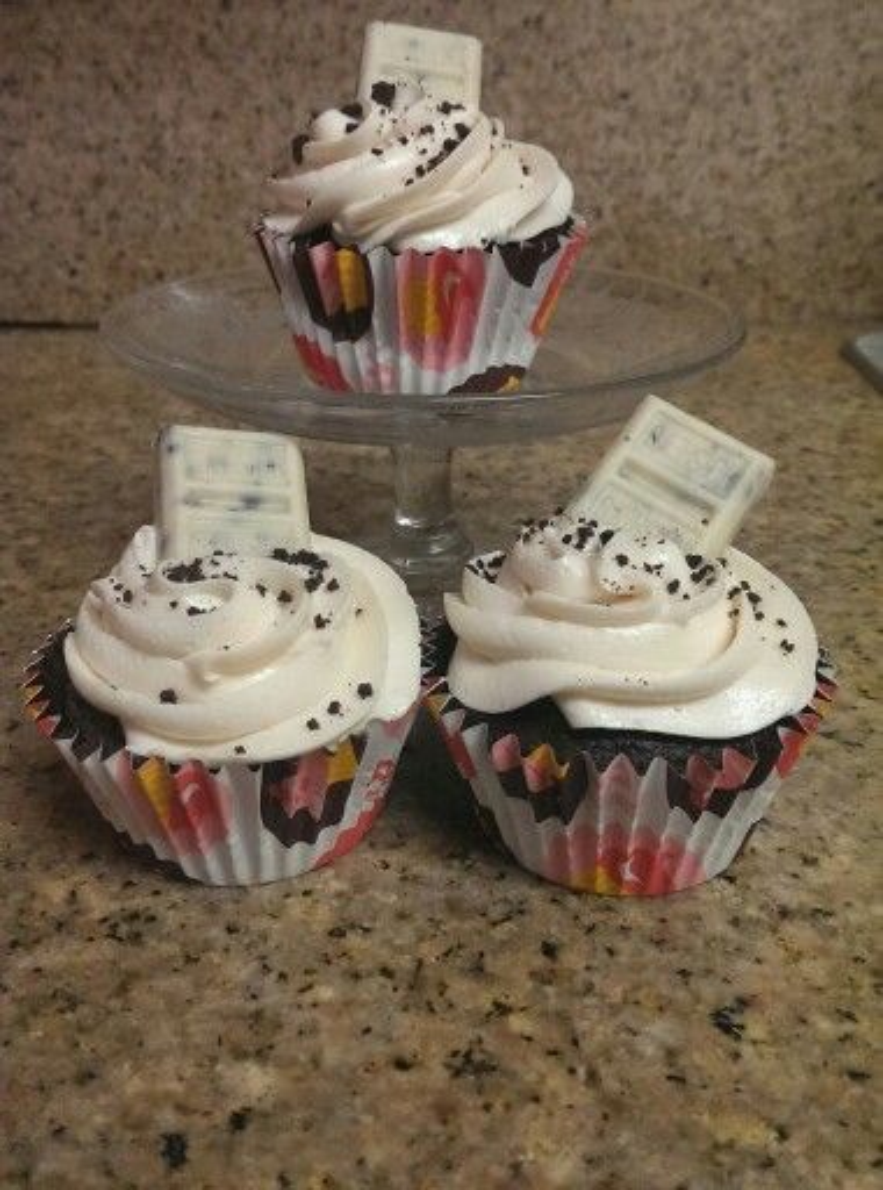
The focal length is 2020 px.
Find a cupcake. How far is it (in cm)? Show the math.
Position in the image: (623, 703)
Opposite edges: (433, 642), (795, 758)
Size in pixels = sqrt((795 - 433)^2 + (758 - 642)^2) = 380 px
Real size: about 6.8 cm
Distance = focal length * real size / size in pixels = 2020 * 6.8 / 380 = 36.1 cm
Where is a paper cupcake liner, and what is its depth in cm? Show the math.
Position in the image: (621, 798)
Opposite edges: (477, 798), (774, 793)
Size in pixels = sqrt((774 - 477)^2 + (798 - 793)^2) = 297 px
Real size: about 5.4 cm
Distance = focal length * real size / size in pixels = 2020 * 5.4 / 297 = 36.7 cm
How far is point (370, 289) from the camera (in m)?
0.443
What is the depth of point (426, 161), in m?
0.436
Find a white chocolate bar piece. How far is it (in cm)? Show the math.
Position in the image: (675, 479)
Opposite edges: (593, 475), (767, 484)
Size in pixels = sqrt((767 - 593)^2 + (484 - 475)^2) = 174 px
Real size: about 3.4 cm
Distance = focal length * real size / size in pixels = 2020 * 3.4 / 174 = 39.5 cm
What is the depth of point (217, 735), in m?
0.355
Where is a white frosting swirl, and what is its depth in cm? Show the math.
Position in the image: (630, 635)
Opposite edges: (449, 612), (816, 654)
Size in pixels = sqrt((816 - 449)^2 + (654 - 612)^2) = 369 px
Real size: about 6.6 cm
Distance = focal length * real size / size in pixels = 2020 * 6.6 / 369 = 36.1 cm
